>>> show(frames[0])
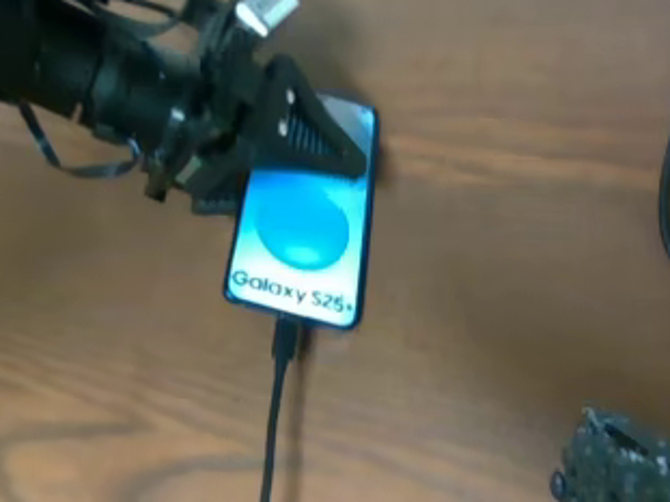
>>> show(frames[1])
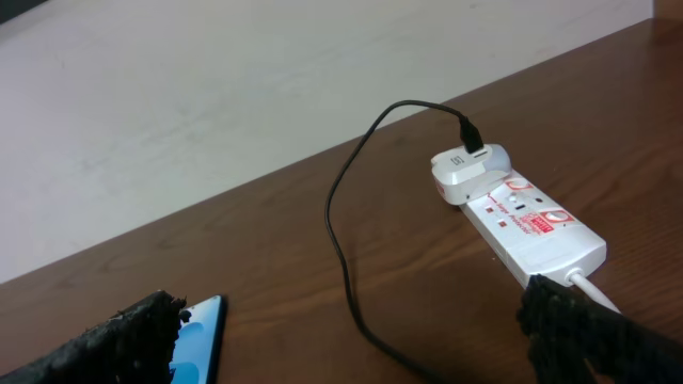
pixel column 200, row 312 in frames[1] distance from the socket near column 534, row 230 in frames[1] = 33.2 cm.
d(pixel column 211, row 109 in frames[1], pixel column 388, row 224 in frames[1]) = 36.0 cm.
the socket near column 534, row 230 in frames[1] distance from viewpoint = 26.8 cm.
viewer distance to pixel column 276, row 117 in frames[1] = 57.8 cm.
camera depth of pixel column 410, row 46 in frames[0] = 49.0 cm.
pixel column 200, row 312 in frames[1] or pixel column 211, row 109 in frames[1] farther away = Pixel column 211, row 109 in frames[1].
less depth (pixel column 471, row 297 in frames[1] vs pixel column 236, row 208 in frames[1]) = Pixel column 471, row 297 in frames[1].
